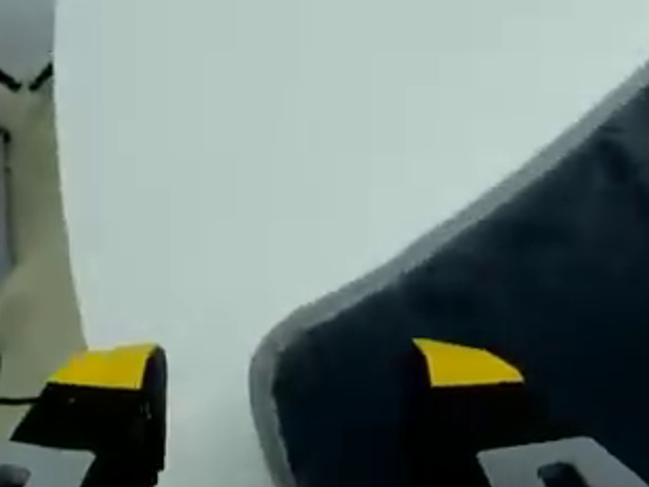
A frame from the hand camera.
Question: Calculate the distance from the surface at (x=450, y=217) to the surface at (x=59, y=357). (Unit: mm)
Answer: 1504 millimeters

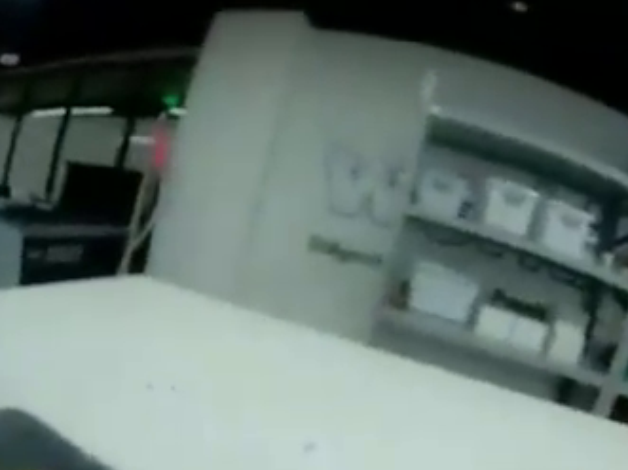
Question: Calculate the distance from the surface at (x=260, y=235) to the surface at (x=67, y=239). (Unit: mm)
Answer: 1345 millimeters

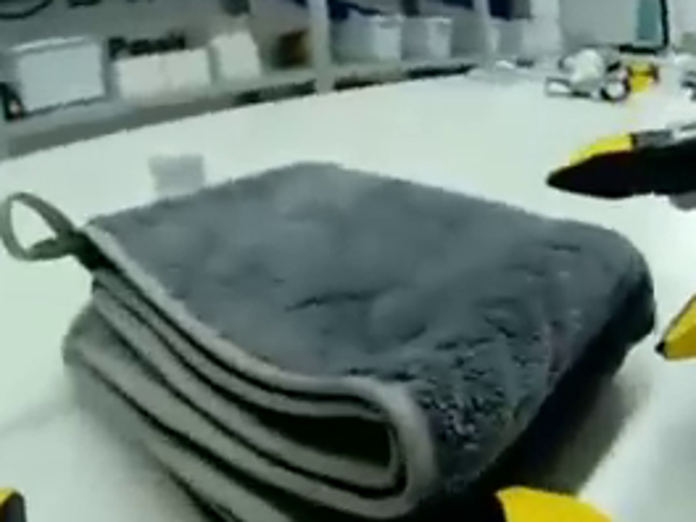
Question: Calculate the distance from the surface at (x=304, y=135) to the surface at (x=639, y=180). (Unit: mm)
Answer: 547 millimeters

